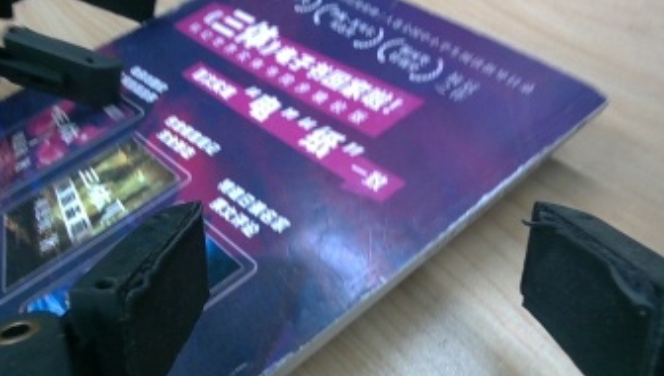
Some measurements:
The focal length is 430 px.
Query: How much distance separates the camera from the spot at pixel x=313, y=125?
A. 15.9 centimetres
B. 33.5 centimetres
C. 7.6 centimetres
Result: A
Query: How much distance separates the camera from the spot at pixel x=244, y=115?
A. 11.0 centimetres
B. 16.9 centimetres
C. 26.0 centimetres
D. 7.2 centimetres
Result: B
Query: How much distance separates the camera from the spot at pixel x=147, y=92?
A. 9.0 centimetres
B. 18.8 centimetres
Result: B
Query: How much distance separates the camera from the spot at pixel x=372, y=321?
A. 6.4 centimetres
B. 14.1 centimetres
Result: B
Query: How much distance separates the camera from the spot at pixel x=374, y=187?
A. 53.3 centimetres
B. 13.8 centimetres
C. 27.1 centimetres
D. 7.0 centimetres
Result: B
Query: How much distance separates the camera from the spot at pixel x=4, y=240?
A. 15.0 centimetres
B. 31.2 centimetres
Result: A
